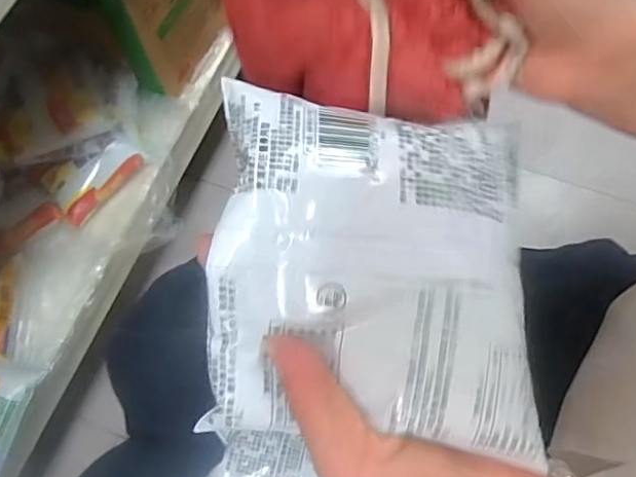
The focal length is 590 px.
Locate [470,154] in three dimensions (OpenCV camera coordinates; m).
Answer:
(0.057, -0.031, 0.218)

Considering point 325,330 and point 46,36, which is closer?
point 325,330

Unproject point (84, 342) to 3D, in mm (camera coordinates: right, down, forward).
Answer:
(-271, 122, 691)

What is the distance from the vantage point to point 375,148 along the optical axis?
207 mm

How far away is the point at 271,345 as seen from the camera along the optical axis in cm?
19.3

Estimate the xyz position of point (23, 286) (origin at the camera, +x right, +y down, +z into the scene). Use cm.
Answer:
(-34.2, 5.6, 69.2)

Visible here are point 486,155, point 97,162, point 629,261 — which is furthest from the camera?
point 97,162

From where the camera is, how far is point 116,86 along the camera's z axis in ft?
2.501

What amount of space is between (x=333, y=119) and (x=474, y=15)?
0.071 metres

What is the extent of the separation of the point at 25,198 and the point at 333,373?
639 mm

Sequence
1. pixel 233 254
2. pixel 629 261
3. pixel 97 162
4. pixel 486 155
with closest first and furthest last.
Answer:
1. pixel 233 254
2. pixel 486 155
3. pixel 629 261
4. pixel 97 162

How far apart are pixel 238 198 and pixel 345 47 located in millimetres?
88

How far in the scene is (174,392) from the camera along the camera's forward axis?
40.8 cm

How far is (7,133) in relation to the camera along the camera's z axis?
70.1 centimetres

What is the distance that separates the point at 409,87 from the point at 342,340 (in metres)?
0.108

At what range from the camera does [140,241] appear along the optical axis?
2.378ft

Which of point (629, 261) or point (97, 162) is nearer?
point (629, 261)

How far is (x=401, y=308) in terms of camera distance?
7.66 inches

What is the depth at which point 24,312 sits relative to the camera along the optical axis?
2.248 feet

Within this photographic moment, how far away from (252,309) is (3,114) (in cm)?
62.2

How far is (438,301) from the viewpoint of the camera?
0.194 meters

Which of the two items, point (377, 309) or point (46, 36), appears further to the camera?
point (46, 36)

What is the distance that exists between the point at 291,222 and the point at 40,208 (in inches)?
24.41
